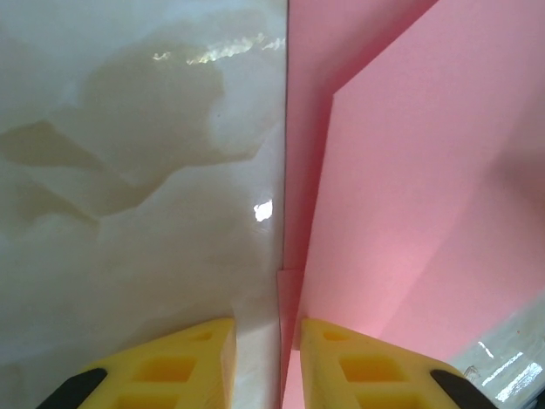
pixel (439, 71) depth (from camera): 4 inches
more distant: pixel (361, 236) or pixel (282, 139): pixel (361, 236)
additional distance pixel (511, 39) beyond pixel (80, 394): 2 inches
